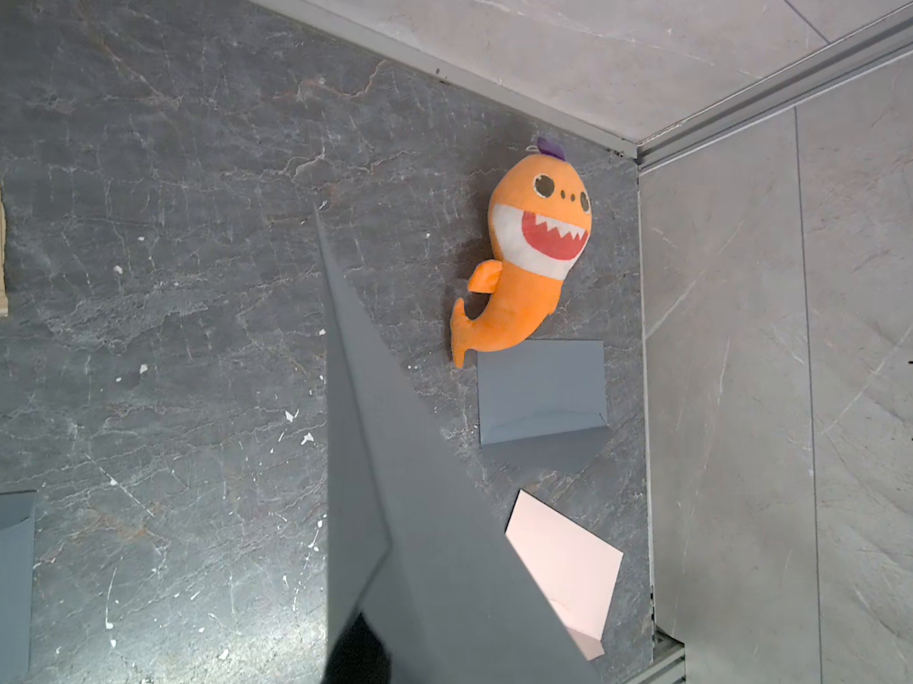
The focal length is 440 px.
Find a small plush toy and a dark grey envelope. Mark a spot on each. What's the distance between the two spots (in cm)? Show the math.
Small plush toy: pixel (537, 208), depth ≈ 44.1 cm
Dark grey envelope: pixel (542, 382), depth ≈ 54.7 cm
Offset in the image plane ≈ 16.9 cm
Depth offset = 54.7 - 44.1 = 10.6 cm
Total distance = √(offset in the image plane² + depth offset²) = √(16.9² + 10.6²) = 19.9 cm
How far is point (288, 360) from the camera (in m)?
0.38
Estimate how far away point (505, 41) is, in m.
0.48
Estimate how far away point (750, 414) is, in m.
0.62
